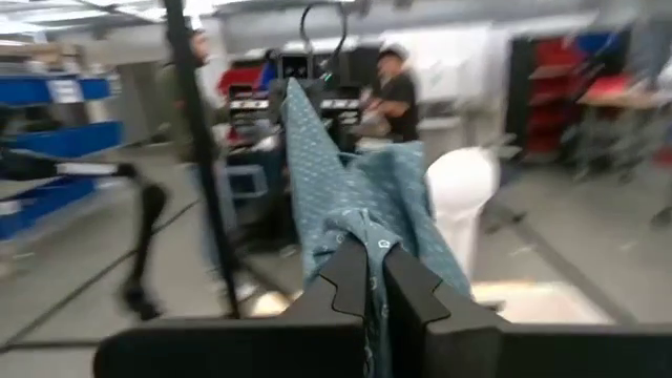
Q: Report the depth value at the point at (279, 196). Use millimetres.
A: Estimated at 2837 mm.
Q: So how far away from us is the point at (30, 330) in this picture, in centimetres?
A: Depth: 223.9 cm.
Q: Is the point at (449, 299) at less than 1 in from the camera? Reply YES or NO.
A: NO.
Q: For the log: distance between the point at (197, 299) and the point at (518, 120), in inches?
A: Approximately 170.0 in.
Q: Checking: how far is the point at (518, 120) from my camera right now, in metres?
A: 4.469 m, roughly.
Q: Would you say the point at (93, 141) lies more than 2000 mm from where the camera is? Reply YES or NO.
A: YES.
